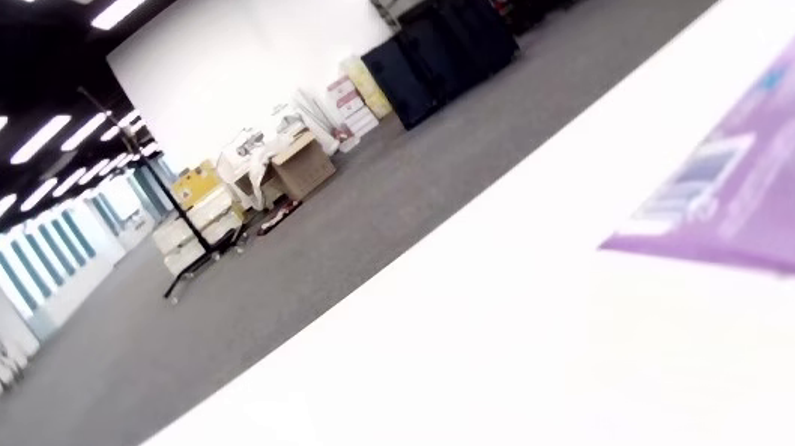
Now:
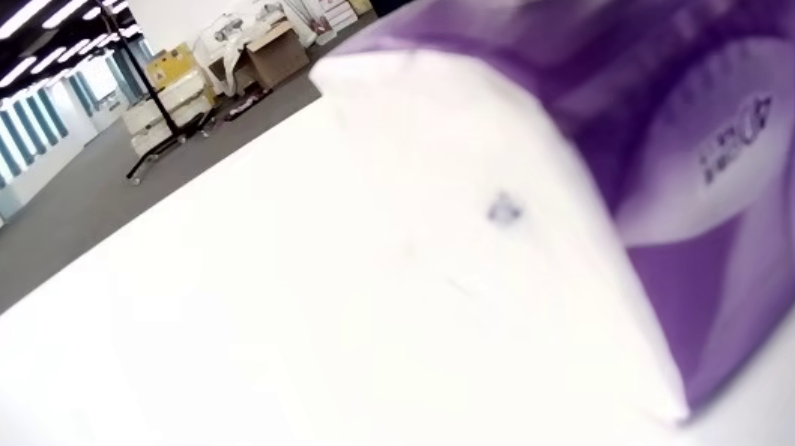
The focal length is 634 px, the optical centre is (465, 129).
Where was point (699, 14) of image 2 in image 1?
out of view
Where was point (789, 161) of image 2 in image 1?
out of view
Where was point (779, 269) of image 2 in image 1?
out of view
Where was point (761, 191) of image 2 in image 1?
out of view
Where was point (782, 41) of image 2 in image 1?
out of view
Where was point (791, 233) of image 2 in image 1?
out of view
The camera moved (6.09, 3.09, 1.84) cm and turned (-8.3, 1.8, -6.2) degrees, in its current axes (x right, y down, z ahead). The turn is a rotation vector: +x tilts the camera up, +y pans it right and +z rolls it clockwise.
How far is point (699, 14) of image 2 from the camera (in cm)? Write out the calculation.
Match in image 1: out of view, so can't triangulate
Estimated depth ≈ 7.2 cm
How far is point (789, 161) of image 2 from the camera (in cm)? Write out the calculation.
Match in image 1: out of view, so can't triangulate
Estimated depth ≈ 8.5 cm
